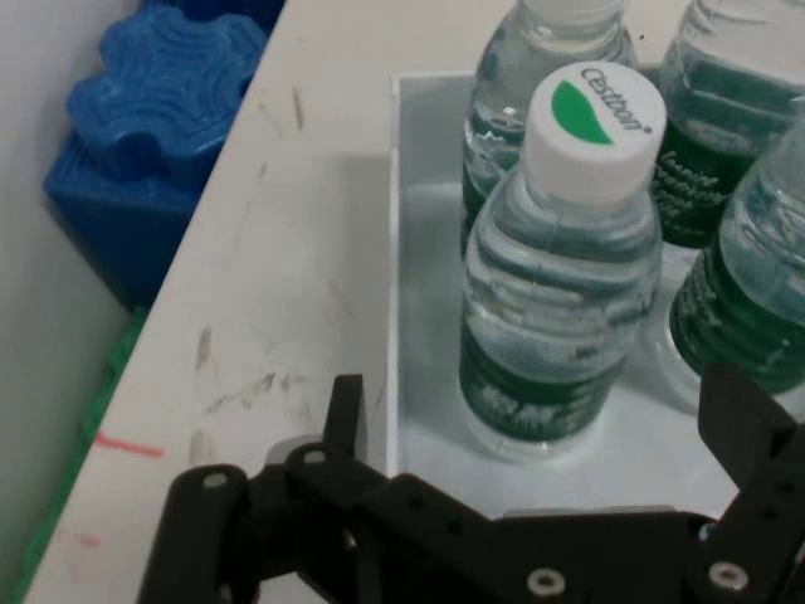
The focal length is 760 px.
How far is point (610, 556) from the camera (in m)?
0.11
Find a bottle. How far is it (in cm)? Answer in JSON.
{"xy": [566, 246], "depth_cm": 20.5}
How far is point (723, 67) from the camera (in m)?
0.26
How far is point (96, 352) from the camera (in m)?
0.64
